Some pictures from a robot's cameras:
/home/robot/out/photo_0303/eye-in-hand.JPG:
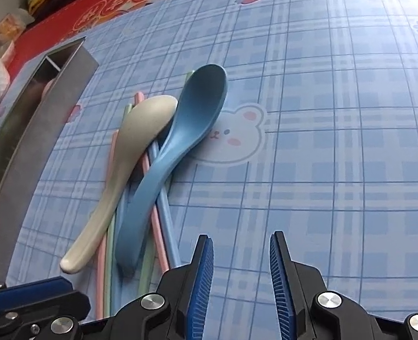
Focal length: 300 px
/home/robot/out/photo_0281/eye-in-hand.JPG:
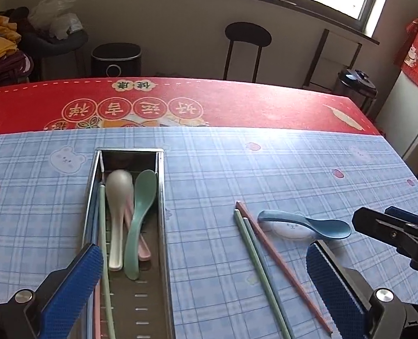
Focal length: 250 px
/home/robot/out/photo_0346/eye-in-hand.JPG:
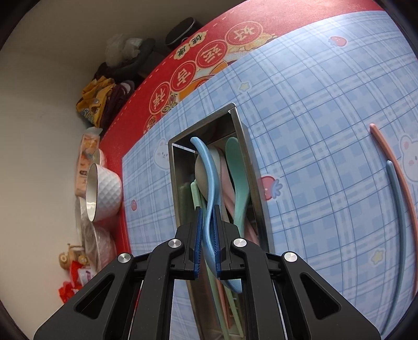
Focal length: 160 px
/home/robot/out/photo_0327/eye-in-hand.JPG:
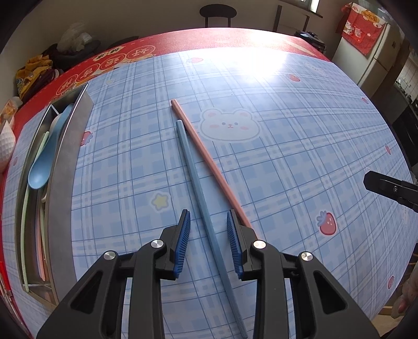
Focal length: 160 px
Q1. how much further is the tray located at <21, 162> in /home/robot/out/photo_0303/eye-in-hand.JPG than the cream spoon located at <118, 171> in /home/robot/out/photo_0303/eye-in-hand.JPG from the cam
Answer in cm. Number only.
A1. 4.9

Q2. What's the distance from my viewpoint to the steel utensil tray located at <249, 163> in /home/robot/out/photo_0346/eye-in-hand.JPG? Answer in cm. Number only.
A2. 12.5

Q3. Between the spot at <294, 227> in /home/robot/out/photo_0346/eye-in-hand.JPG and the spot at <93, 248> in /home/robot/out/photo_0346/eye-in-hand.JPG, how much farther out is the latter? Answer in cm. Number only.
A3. 17.3

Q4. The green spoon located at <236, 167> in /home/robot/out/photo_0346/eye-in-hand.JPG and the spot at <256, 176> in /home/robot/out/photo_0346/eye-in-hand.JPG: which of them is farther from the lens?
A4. green spoon located at <236, 167> in /home/robot/out/photo_0346/eye-in-hand.JPG

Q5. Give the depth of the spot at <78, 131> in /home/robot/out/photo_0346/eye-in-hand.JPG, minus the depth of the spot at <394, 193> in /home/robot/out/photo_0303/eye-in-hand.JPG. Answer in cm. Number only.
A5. 51.0

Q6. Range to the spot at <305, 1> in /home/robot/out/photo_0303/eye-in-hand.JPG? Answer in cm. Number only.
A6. 23.3

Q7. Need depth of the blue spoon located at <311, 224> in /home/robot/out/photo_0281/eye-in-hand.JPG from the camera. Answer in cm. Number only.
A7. 33.8

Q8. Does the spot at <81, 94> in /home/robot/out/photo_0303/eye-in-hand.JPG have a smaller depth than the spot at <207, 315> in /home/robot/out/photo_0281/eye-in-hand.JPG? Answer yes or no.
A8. no

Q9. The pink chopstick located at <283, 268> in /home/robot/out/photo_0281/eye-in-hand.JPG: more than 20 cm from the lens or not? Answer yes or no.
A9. yes

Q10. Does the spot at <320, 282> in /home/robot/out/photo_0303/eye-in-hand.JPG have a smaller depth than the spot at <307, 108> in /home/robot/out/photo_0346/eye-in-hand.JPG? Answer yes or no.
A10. yes

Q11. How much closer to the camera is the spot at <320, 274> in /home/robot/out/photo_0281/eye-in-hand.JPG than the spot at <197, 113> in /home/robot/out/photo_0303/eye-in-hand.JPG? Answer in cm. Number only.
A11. 10.1

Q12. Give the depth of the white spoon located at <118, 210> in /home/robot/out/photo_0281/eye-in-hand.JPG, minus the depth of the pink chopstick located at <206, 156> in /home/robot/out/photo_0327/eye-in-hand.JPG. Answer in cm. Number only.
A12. 14.6

